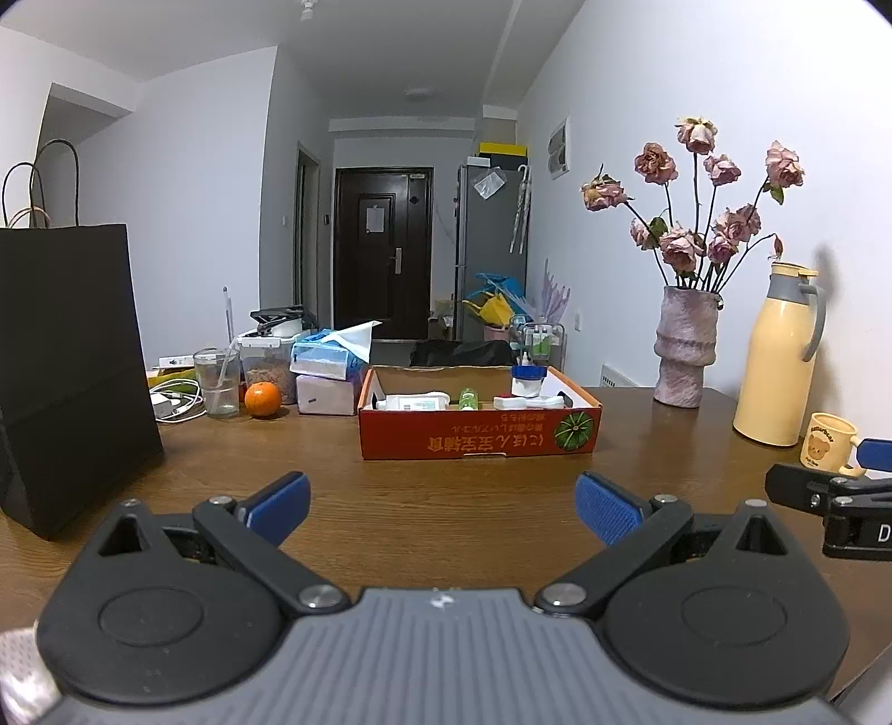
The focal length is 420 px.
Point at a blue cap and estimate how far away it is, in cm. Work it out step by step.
Position in the image: (522, 371)
Edge pixels: (512, 372), (546, 372)
Apparent size = 546 - 512 = 34 px
True size ~ 5.3 cm
Distance = focal length * true size / apparent size = 420 * 5.3 / 34 = 65.5 cm
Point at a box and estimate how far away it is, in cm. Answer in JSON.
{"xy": [488, 431], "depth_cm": 53.7}
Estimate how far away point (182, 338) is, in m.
2.722
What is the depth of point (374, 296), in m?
4.950
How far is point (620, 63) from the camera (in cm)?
132.4
